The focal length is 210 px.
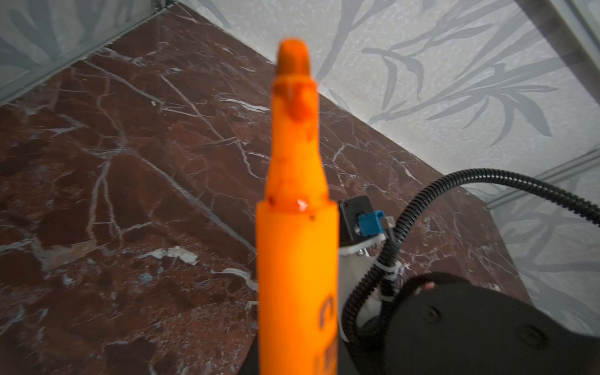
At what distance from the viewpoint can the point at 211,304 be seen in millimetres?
225

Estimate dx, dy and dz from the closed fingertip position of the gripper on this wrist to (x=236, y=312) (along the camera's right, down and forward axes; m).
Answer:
(-0.069, 0.079, 0.140)

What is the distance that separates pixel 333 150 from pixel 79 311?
1.413 ft

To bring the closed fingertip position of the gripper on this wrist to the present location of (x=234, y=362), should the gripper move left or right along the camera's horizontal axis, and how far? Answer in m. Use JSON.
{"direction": "left", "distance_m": 0.018}

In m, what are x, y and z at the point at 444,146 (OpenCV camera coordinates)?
(0.476, -0.123, 0.689)

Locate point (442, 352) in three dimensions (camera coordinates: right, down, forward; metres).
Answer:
(0.048, 0.052, 0.071)

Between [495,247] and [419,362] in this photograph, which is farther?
[495,247]

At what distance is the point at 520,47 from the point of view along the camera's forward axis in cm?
47.7

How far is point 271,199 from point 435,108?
708 millimetres

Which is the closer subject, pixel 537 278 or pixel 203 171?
pixel 203 171

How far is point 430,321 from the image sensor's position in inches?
3.08

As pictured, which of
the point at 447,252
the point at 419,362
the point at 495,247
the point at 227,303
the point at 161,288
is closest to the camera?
the point at 419,362

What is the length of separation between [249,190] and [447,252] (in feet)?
1.589

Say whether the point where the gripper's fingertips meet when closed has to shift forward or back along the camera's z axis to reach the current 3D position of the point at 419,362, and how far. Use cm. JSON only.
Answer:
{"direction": "back", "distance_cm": 2.2}

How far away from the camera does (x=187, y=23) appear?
43.7 centimetres

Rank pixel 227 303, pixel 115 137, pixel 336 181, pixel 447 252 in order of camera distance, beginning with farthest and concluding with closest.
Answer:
1. pixel 447 252
2. pixel 336 181
3. pixel 115 137
4. pixel 227 303

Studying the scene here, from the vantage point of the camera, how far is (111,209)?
0.732 feet

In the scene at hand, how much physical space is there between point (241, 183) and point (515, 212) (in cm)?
98.1

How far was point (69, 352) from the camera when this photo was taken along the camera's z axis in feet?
0.544

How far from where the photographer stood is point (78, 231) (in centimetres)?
20.2

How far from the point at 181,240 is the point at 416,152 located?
714 millimetres

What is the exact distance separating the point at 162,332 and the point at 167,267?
5.6 centimetres

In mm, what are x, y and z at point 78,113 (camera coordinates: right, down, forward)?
(-264, -82, 252)

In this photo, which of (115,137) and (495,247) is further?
(495,247)

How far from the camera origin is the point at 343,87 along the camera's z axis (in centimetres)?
58.9

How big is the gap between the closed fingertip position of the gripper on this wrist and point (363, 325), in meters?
0.074

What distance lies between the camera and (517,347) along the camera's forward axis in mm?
64
